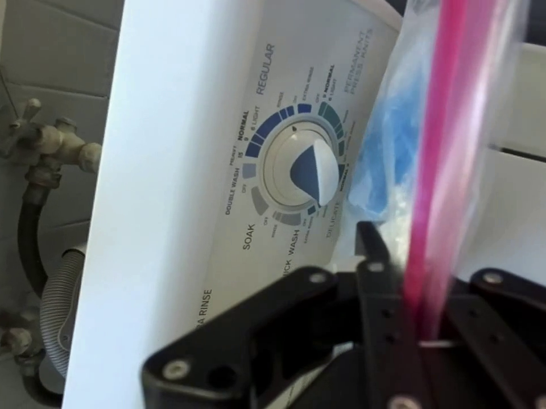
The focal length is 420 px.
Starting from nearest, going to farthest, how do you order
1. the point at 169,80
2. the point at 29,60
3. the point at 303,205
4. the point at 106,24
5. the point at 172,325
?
the point at 169,80, the point at 172,325, the point at 303,205, the point at 29,60, the point at 106,24

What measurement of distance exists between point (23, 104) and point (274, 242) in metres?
0.270

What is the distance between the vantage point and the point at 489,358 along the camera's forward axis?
79 mm

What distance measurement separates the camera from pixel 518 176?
33.8 centimetres

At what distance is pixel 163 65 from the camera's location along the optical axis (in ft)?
0.777

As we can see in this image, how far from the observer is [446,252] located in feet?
0.379

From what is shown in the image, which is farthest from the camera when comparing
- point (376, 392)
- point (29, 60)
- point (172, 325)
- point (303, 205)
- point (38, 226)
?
point (38, 226)

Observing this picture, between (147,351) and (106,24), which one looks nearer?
(147,351)

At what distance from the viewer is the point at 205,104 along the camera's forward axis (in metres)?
0.237

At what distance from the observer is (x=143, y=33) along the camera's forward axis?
9.39 inches

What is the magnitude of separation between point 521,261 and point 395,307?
12.04 inches

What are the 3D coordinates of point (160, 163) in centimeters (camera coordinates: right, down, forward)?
(-6.5, -2.4, 24.6)

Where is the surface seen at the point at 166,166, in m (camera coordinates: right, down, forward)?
(-0.061, -0.022, 0.245)

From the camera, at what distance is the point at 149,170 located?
0.249 m

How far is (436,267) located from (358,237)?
41 mm

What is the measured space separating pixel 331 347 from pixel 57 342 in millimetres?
351

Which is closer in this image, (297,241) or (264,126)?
(264,126)

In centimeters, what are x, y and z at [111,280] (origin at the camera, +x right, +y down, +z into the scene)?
(-10.1, 4.8, 27.0)

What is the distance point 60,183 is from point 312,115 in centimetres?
28.7

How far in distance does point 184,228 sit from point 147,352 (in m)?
0.086

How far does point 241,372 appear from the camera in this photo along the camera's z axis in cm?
8.7

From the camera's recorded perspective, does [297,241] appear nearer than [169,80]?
No

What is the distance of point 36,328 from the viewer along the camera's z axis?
46.5 centimetres
